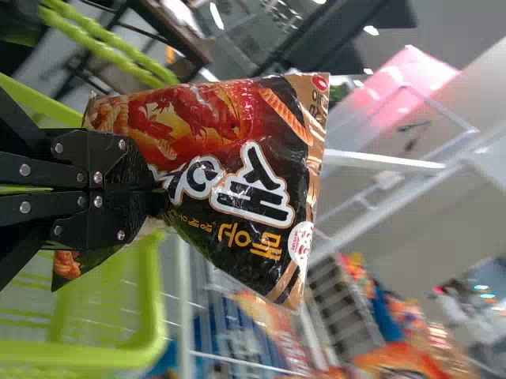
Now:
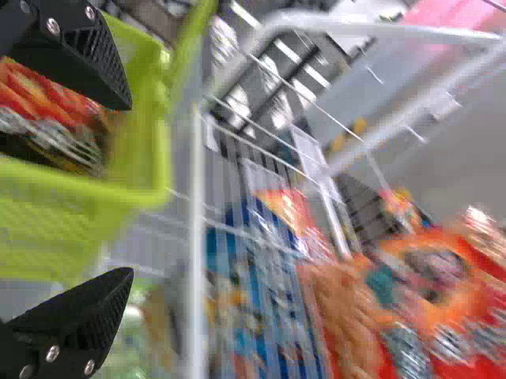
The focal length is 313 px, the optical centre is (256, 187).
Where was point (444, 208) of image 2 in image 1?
[393, 272]
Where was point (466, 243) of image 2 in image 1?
[432, 363]
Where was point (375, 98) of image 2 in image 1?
[328, 165]
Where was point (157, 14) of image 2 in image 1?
[122, 75]
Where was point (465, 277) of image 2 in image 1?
out of view
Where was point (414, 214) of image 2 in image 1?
[368, 281]
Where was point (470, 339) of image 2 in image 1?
out of view
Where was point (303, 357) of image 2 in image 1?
out of view
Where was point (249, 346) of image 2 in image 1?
out of view
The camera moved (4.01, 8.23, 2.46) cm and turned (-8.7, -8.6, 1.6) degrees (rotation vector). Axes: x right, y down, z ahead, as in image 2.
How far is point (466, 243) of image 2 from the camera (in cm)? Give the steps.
In image 1: (432, 363)
Lens distortion: small
Without the rotation = (432, 363) rotated by (8.7, 8.6, -1.6) degrees = (488, 313)
Parallax in y = 313 - 243 = 70 px
Pixels from centre = 313 - 187 = 126 px
Depth = (focal length * move down - pixels from centre * move ahead) / parallax = (313 * 8.23 - 126 * 2.46) / 70 = (2575.99 - 309.96) / 70 = 2266.03 / 70 = 32.4 cm
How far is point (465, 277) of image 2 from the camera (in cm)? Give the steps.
In image 1: out of view, so can't triangulate
Estimated depth: about 29.5 cm
